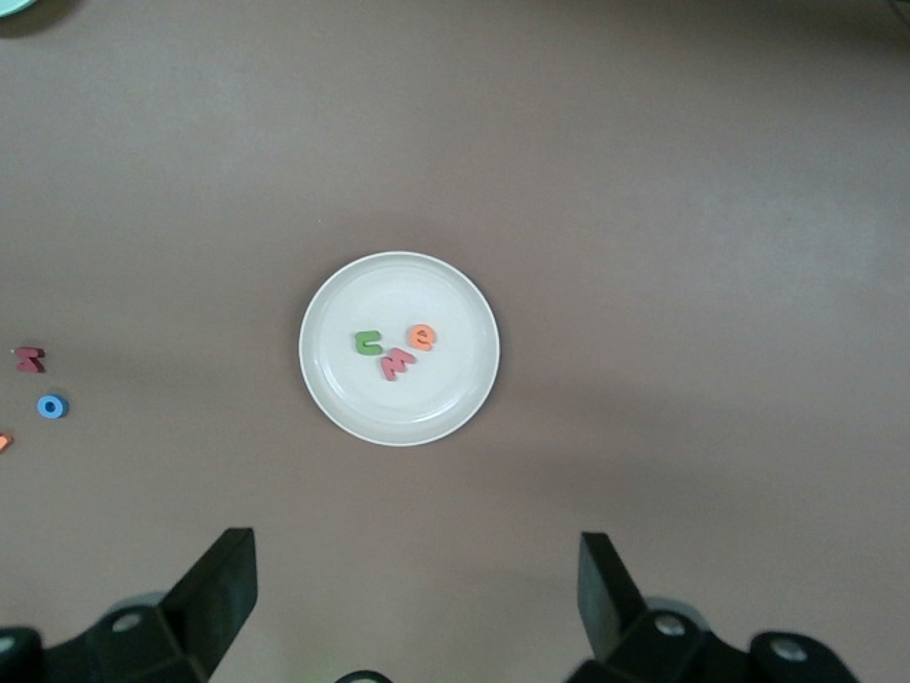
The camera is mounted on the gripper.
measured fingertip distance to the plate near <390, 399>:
41.9cm
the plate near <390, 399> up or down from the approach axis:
down
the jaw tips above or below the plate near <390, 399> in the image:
below
